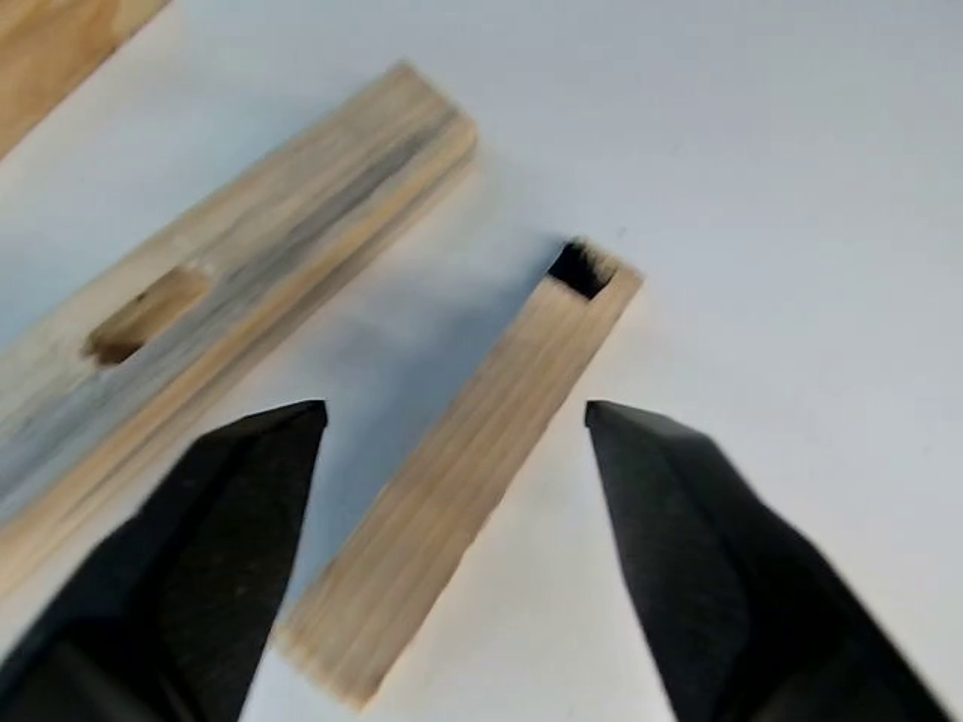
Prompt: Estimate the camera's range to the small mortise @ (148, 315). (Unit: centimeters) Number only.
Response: 12.2

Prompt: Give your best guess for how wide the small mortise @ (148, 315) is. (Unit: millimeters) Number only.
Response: 12

